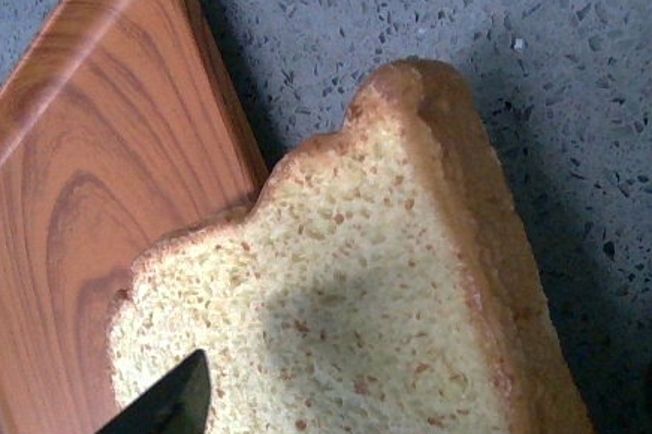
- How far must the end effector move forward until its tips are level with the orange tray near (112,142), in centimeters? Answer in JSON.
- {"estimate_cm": 10.1}
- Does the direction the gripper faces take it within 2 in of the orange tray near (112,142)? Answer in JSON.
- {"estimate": false}
